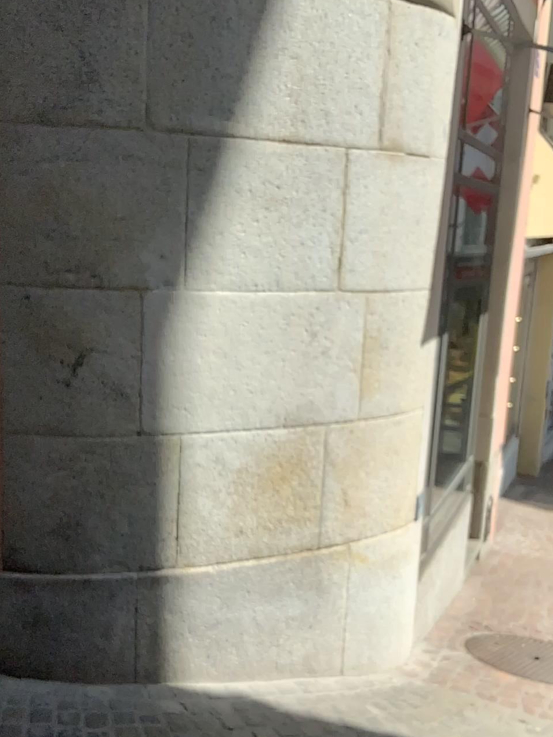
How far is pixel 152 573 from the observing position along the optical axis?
3331mm

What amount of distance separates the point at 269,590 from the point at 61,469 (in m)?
0.96

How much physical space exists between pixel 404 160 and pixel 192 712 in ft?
7.12

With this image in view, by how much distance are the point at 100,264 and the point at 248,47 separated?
2.86 ft

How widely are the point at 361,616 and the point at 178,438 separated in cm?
120

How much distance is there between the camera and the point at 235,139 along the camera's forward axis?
3.20m

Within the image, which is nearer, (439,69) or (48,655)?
(48,655)

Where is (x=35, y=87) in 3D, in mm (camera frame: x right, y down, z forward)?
(-762, -889, 2992)

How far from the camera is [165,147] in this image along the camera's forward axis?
311cm

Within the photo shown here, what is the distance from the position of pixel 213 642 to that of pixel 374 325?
136cm

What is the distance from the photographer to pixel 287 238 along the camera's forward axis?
11.0 ft

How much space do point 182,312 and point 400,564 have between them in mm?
1547

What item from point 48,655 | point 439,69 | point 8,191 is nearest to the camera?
point 8,191

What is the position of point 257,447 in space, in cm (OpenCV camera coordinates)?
(-7, 29, 344)

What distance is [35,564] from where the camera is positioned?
10.6ft

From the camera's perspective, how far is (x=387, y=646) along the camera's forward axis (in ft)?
13.1

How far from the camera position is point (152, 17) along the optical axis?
9.96 ft

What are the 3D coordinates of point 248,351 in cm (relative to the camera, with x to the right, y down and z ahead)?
(-10, -6, 335)

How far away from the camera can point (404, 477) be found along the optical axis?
395cm

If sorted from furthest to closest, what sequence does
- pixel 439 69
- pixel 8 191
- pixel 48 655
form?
pixel 439 69, pixel 48 655, pixel 8 191

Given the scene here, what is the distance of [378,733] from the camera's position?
3.27 meters

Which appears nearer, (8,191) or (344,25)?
(8,191)
